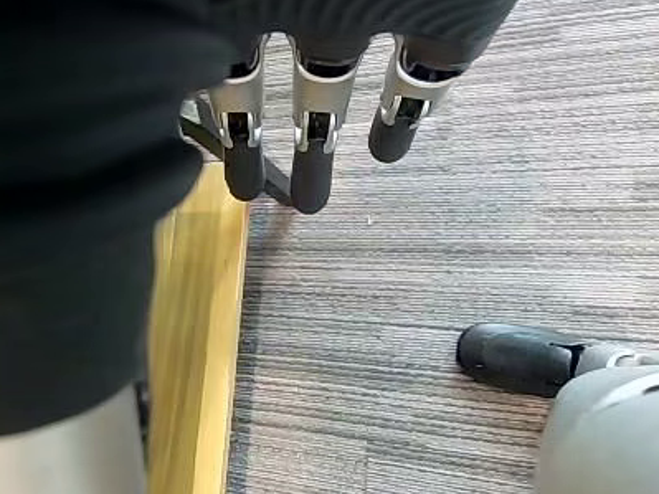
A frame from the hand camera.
depth of point (x=575, y=289) ... 0.528 m
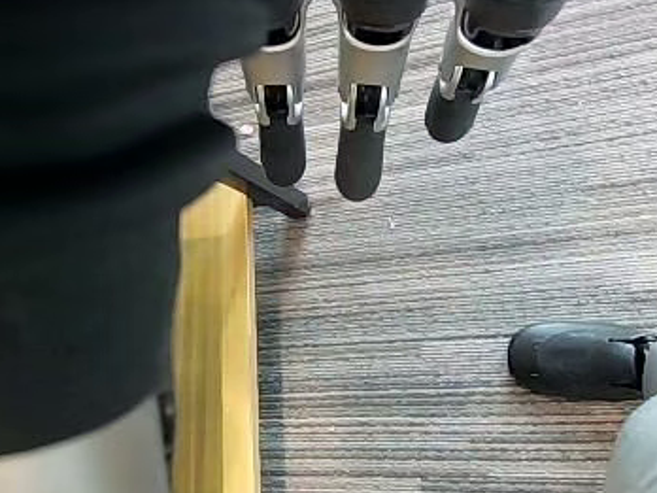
depth of point (x=420, y=257) ... 0.568 m
